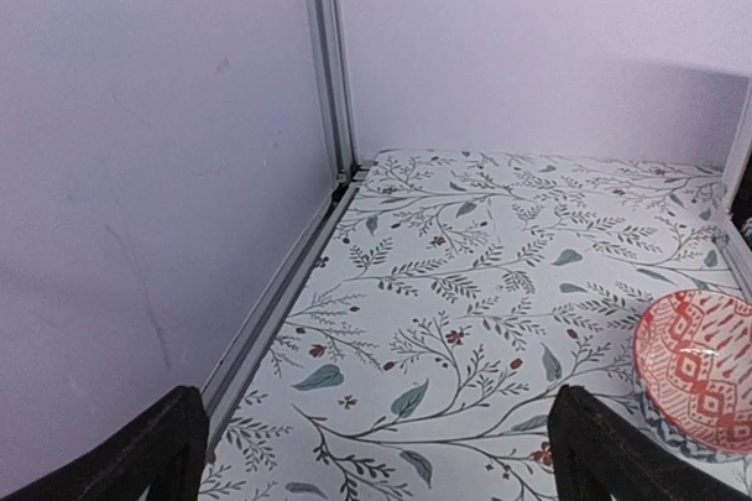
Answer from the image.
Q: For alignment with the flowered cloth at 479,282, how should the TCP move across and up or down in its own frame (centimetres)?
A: Move the gripper 8.0cm to the right and 11.1cm down.
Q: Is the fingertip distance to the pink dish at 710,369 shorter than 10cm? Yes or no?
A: no
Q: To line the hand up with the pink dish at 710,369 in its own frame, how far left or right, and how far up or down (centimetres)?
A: To center the pink dish at 710,369 on the tool axis, the gripper moves 21.5cm to the right and 9.6cm down.
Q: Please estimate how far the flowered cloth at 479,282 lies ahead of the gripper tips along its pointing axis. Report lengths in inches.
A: Approximately 8.1in.
